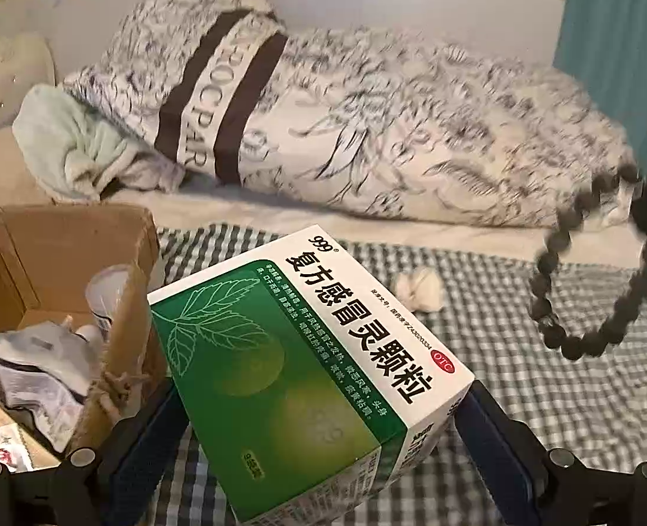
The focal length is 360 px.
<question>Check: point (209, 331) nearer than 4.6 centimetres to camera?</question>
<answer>No</answer>
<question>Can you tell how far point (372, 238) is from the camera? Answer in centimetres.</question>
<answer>51.8 centimetres</answer>
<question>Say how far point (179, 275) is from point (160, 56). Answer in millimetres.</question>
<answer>386 millimetres</answer>
